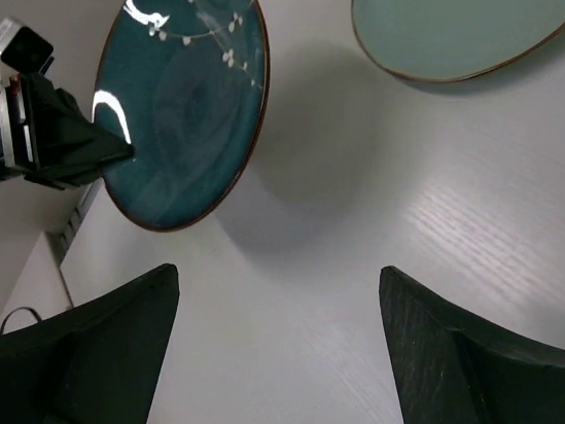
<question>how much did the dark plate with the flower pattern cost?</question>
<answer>can't tell from a photo</answer>
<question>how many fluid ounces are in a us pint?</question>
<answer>16 fluid ounces</answer>
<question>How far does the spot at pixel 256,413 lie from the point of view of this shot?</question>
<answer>The estimated depth of the spot at pixel 256,413 from the camera is 37.5 cm.</answer>
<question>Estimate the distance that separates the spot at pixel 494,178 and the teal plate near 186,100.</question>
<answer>The estimated distance from the teal plate near 186,100 to the spot at pixel 494,178 is 24.6 cm.</answer>
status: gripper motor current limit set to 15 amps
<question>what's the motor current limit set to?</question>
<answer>it's set to 15 amps.</answer>
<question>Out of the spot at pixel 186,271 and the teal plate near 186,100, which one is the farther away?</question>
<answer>Between the spot at pixel 186,271 and the teal plate near 186,100, the more distant from the lens is the spot at pixel 186,271.</answer>
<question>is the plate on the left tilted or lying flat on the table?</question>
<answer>it's tilted up, held at its edge by a dark gripper.</answer>
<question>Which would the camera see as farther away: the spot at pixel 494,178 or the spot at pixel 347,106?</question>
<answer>Between the spot at pixel 347,106 and the spot at pixel 494,178, the one that lies farther from the camera is the spot at pixel 347,106.</answer>
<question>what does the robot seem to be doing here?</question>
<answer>it looks like robot grippers are handling plates over a white table.</answer>
